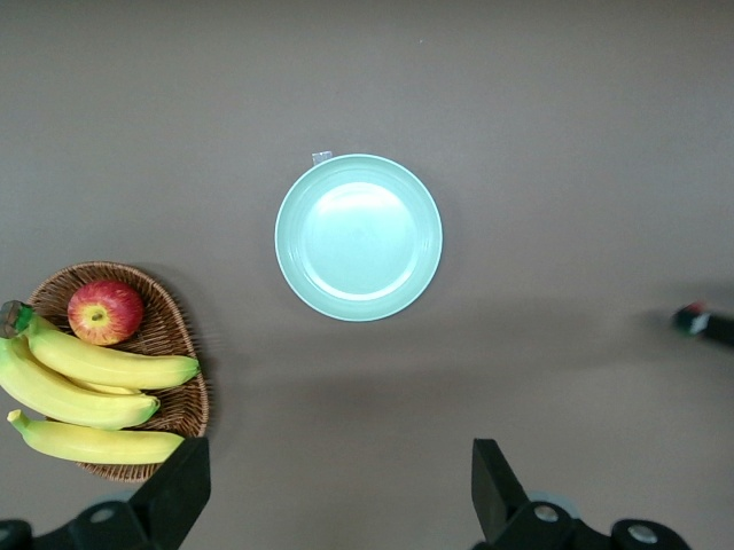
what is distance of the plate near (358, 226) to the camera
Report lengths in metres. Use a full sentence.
The plate near (358, 226) has a depth from the camera of 0.541 meters.
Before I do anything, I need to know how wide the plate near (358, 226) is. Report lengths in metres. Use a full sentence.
The real-world width of the plate near (358, 226) is close to 0.198 meters.
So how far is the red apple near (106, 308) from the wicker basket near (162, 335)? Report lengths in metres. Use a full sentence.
The straight-line distance between the red apple near (106, 308) and the wicker basket near (162, 335) is 0.076 meters.
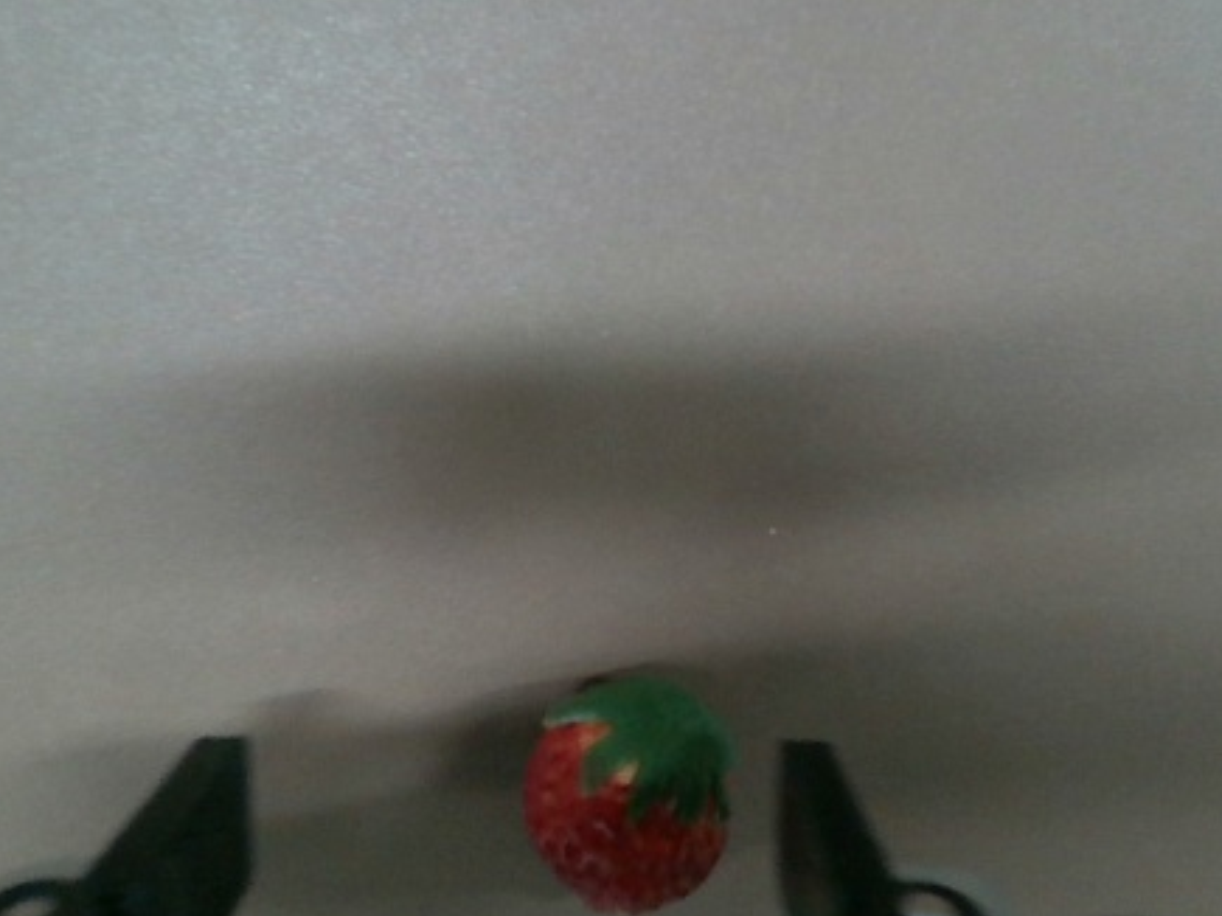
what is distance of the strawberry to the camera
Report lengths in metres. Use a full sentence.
The strawberry has a depth from the camera of 0.149 meters.
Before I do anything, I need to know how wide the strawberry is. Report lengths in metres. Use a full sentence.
The real-world width of the strawberry is close to 0.028 meters.
